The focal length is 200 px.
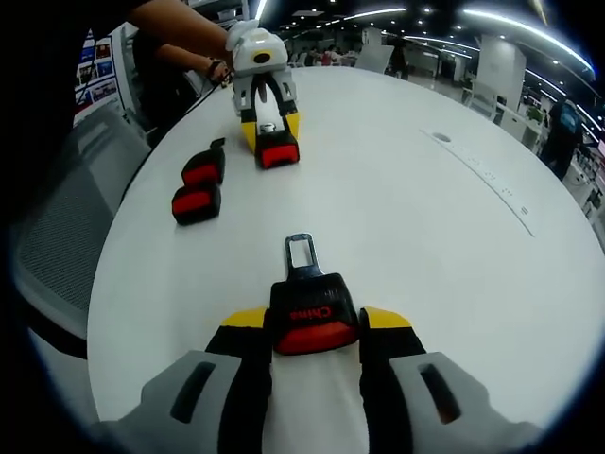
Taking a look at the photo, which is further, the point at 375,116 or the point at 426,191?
the point at 375,116

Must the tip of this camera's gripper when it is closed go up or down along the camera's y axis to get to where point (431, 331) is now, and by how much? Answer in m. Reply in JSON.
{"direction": "down", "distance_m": 0.023}

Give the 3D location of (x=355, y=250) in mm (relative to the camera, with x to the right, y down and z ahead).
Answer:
(43, 24, 175)

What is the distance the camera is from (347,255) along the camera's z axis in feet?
0.563

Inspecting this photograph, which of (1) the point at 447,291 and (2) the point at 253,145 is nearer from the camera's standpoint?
(1) the point at 447,291

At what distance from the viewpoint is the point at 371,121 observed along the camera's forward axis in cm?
35.9

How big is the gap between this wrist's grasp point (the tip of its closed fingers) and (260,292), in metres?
0.049

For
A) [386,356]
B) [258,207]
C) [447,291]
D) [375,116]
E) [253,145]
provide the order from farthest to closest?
[375,116]
[253,145]
[258,207]
[447,291]
[386,356]

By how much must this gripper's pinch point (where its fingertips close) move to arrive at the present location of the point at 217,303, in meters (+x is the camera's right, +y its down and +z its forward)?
(-0.078, 0.003, 0.017)

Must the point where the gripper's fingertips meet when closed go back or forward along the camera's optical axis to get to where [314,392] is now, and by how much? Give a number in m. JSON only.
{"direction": "back", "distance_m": 0.028}

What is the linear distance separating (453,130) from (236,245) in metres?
0.507

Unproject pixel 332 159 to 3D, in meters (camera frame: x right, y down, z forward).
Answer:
(0.035, -0.092, 0.275)

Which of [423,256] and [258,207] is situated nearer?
[423,256]

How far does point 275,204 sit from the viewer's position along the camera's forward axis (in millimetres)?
218

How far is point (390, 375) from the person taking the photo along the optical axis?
5.0cm

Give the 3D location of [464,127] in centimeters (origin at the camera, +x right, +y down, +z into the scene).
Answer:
(42.8, -26.4, 37.0)

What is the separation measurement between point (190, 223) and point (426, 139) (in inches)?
16.37

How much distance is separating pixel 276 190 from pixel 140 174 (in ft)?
1.126

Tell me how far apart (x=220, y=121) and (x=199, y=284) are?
0.466m

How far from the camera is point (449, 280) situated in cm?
14.6

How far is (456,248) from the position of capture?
169mm

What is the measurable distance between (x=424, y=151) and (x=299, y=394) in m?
0.369

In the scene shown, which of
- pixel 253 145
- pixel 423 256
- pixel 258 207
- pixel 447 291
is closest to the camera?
pixel 447 291

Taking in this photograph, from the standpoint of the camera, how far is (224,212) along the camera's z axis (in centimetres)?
21.4

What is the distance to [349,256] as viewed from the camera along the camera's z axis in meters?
0.171

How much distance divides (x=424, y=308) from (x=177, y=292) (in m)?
0.216

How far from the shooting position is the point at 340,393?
0.096m
